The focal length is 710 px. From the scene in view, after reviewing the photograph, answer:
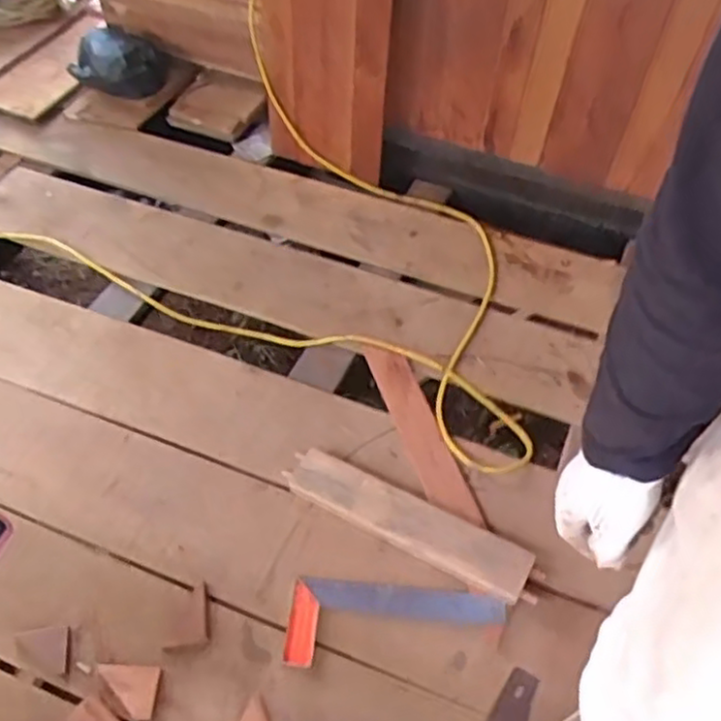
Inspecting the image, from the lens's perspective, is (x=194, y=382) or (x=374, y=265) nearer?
(x=194, y=382)

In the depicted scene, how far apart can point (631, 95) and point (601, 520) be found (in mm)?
966

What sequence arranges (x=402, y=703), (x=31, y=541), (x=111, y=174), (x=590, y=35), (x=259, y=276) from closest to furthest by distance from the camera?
(x=402, y=703), (x=31, y=541), (x=590, y=35), (x=259, y=276), (x=111, y=174)

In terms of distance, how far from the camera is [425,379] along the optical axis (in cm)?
126.8

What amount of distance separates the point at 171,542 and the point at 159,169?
93.0cm

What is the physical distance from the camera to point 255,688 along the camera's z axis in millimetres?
927

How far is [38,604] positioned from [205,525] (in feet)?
0.82

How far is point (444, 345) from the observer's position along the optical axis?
52.16 inches

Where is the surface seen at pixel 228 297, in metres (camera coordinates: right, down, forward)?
(-0.256, -0.121, 1.369)

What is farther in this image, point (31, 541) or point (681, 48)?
point (681, 48)

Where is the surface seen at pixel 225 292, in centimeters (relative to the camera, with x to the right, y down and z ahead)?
(-26.3, -13.3, 137.5)

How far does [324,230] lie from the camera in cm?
148.7

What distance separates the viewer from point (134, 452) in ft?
3.76

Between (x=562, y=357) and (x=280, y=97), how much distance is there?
77.7 cm

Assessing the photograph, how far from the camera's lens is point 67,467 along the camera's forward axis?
1.12 metres

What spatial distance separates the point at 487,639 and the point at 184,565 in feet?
1.47

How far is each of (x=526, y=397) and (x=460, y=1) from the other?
746mm

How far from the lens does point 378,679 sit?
94.6 cm

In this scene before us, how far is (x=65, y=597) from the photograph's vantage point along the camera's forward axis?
0.98 metres

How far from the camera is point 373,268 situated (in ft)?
4.74

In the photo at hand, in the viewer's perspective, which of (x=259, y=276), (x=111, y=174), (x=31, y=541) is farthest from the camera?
(x=111, y=174)

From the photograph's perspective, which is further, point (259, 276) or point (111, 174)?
point (111, 174)

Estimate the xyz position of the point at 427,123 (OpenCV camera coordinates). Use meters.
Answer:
(0.142, -0.498, 1.496)
